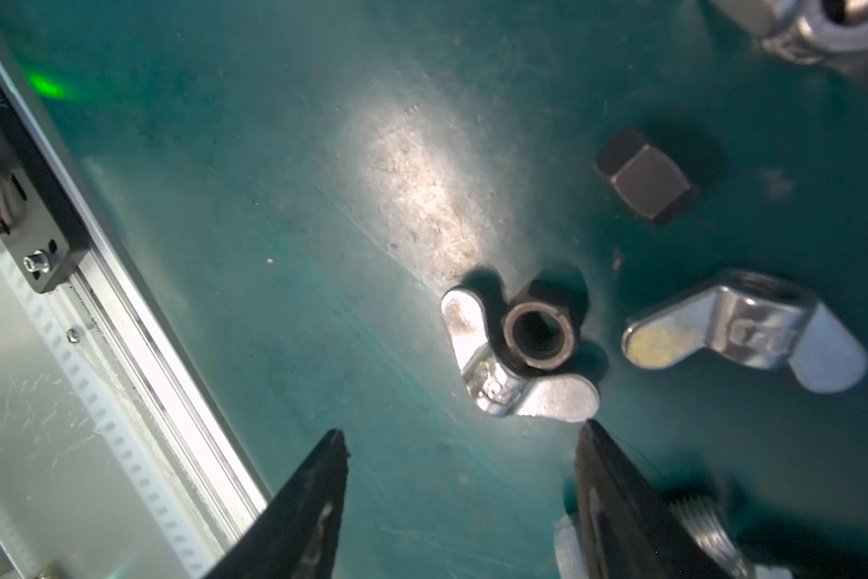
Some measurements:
(1) What's the planar correction from the current tool axis to the black nut at (537, 334)? Give it in mm.
Solution: 29 to the right, 14 up
(2) Approach-axis distance from fingertips to the black nut at (537, 334), please. Give it in mm. Just the number.
Solution: 30
